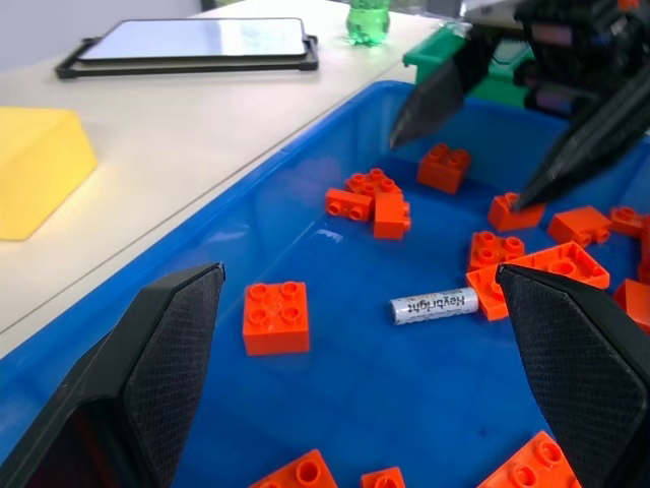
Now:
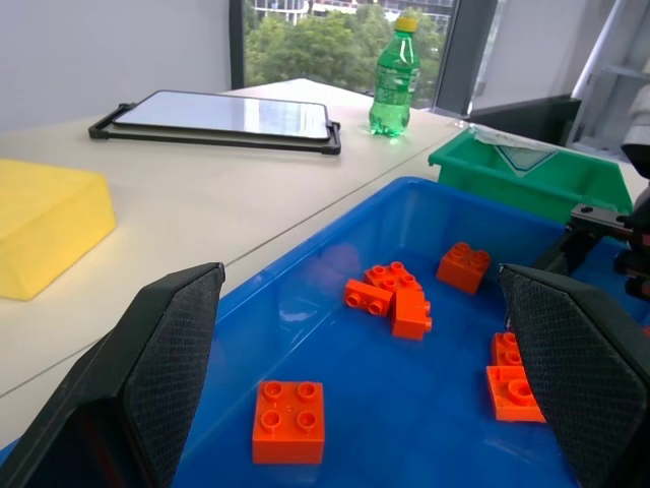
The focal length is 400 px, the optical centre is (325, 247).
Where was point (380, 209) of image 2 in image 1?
[354, 116]
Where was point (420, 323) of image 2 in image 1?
[399, 223]
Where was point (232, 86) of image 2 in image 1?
[202, 8]
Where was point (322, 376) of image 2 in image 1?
[307, 277]
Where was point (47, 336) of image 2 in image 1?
[48, 269]
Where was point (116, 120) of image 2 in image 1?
[82, 57]
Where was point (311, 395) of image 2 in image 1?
[294, 293]
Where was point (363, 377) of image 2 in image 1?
[346, 276]
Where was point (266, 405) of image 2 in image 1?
[253, 304]
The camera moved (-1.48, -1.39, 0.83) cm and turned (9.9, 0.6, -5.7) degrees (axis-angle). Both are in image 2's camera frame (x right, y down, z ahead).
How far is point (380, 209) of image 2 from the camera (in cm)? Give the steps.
Same point in image 1: (354, 116)
Lens distortion: small
Corrected for the turn = (354, 116) rotated by (-9.9, -0.6, 5.7) degrees = (358, 192)
Parallax in x = 358 − 380 = -22 px
Pixels from centre = 358 − 325 = 33 px
Depth = (focal length × move right − pixels from centre × move ahead) ÷ parallax = (400 × (-1.48) − 33 × 0.83) ÷ (-22) = (-592 − 27.39) ÷ (-22) = -619.39 ÷ (-22) = 28.2 cm
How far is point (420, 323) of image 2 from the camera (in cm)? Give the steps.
Same point in image 1: (399, 223)
Lens distortion: small
Corrected for the turn = (399, 223) rotated by (-9.9, -0.6, 5.7) degrees = (394, 300)
Parallax in x = 394 − 420 = -26 px
Pixels from centre = 394 − 325 = 69 px
Depth = (focal length × move right − pixels from centre × move ahead) ÷ parallax = (400 × (-1.48) − 69 × 0.83) ÷ (-26) = (-592 − 57.27) ÷ (-26) = -649.27 ÷ (-26) = 25.0 cm
